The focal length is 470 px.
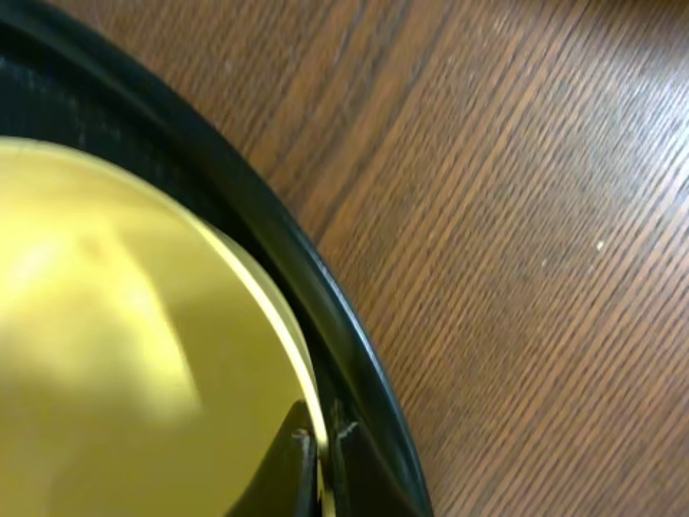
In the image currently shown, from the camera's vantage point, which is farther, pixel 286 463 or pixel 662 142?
pixel 662 142

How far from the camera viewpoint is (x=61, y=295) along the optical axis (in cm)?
12.6

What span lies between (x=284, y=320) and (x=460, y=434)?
0.190 ft

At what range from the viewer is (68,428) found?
0.436ft

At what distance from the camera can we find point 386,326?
4.99 inches

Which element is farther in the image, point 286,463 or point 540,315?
point 540,315

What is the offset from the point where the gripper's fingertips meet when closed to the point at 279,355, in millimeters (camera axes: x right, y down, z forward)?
(-13, -9, 26)

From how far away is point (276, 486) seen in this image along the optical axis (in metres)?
0.061

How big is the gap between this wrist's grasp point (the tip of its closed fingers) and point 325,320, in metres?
0.030

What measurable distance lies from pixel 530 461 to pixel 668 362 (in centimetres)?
4.4

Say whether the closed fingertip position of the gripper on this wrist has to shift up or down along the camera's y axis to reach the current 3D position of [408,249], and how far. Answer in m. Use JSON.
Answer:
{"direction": "up", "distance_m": 0.036}

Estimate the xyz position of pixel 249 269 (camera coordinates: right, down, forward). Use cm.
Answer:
(-2.4, 0.3, 11.8)

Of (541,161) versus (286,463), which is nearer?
(286,463)

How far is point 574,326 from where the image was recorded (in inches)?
4.83

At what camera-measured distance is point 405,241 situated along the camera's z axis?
12.4 centimetres

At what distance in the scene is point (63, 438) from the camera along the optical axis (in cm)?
13.3

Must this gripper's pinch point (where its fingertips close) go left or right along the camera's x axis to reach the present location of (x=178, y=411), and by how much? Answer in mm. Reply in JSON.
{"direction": "left", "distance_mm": 43}

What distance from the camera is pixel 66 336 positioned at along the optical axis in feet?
0.426

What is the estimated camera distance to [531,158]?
0.391 ft

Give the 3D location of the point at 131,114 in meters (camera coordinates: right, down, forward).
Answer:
(-0.056, -0.038, 0.121)

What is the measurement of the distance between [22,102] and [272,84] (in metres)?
0.070

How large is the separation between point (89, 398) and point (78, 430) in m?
0.010

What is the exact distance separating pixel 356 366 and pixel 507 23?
0.307ft

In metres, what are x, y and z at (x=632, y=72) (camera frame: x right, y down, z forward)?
(0.070, -0.045, 0.115)
